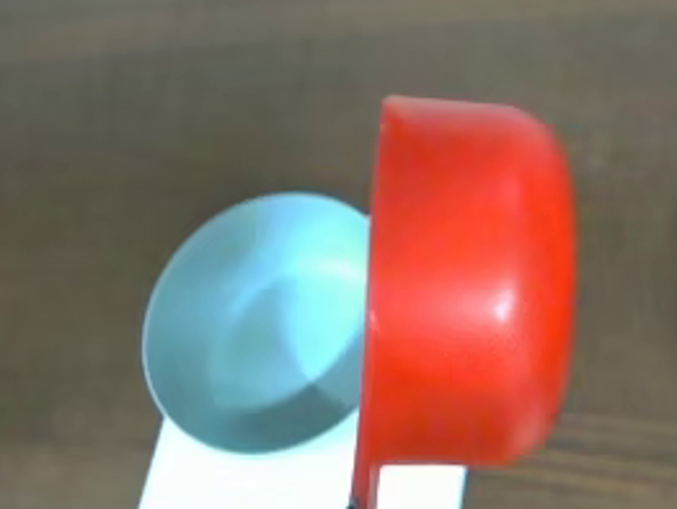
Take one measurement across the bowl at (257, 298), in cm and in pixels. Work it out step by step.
True span: about 11.4 cm
Edge pixels: (246, 451), (260, 199)
Span in the image = sqrt((260 - 246)^2 + (451 - 199)^2) = 252 px
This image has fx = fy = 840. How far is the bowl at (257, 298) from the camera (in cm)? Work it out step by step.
Depth = focal length * true span / span in the image = 840 * 11.4 / 252 = 38.0 cm
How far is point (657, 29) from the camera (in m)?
0.473
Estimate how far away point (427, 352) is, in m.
0.095
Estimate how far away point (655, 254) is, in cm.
41.6
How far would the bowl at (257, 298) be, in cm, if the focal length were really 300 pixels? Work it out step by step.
Depth = focal length * true span / span in the image = 300 * 11.4 / 252 = 13.6 cm
